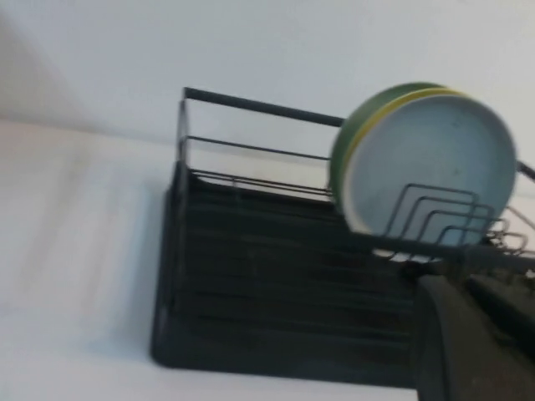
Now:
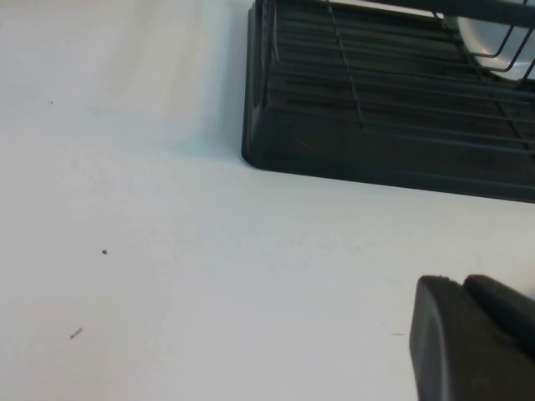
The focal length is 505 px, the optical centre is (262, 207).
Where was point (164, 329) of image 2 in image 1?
out of view
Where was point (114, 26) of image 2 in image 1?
[32, 212]
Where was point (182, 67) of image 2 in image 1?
[97, 255]
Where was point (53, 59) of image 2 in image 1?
out of view
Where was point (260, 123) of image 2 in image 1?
[166, 326]
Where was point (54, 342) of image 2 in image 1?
out of view
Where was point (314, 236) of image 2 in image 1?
out of view
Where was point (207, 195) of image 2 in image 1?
out of view
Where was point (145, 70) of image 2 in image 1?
[59, 260]
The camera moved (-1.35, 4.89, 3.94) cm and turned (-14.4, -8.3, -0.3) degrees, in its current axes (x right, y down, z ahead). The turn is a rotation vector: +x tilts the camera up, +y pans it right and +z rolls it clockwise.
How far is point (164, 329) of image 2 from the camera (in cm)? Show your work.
Match in image 1: out of view, so can't triangulate
Depth: about 25.7 cm
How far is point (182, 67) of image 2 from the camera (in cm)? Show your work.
Match in image 1: (97, 255)
Lens distortion: small
Without the rotation = (97, 255) rotated by (14.4, 8.3, 0.3) degrees = (174, 127)
Shift in y = 127 - 67 = 60 px
Pixels from centre = 127 - 207 = -80 px
Depth = (focal length * move down - pixels from centre * move ahead) / shift = (505 * 4.89 - (-80) * 3.94) / 60 = (2469.45 - (-315.2)) / 60 = 2784.65 / 60 = 46.4 cm
